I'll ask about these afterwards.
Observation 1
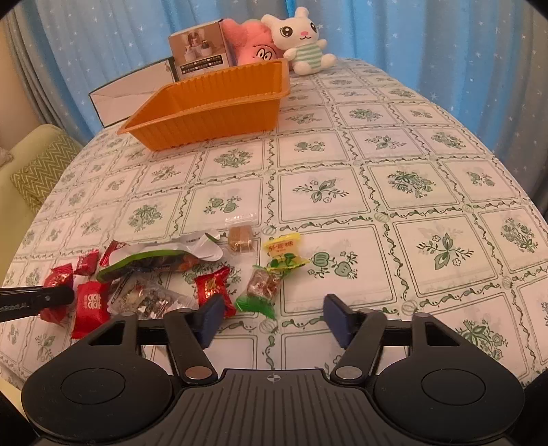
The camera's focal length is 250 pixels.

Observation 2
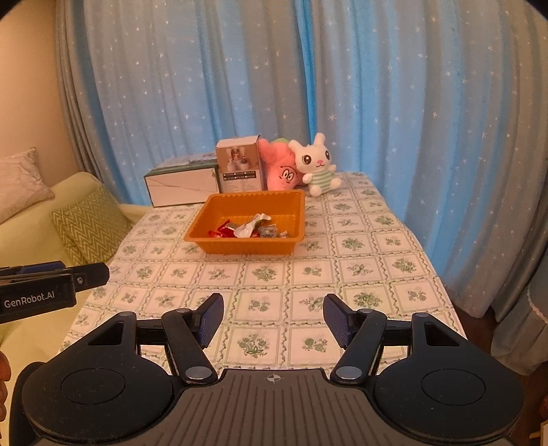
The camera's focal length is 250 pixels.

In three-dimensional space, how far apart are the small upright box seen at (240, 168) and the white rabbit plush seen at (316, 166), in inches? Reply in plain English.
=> roughly 10 inches
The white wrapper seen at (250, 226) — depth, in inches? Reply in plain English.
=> Maybe 25 inches.
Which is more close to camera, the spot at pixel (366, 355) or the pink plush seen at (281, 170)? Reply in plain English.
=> The spot at pixel (366, 355) is closer.
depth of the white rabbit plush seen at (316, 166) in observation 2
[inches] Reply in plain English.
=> About 30 inches from the camera.
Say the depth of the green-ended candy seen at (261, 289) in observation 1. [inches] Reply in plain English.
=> 7 inches.
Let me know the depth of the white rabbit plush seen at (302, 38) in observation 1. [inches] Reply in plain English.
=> It's about 18 inches away.
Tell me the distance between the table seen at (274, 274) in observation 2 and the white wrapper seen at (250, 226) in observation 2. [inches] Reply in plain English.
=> My estimate is 6 inches.
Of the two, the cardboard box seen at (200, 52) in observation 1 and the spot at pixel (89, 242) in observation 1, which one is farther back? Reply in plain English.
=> The cardboard box seen at (200, 52) in observation 1, it's more distant.
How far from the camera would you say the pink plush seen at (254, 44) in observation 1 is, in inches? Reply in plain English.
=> It's 20 inches away.
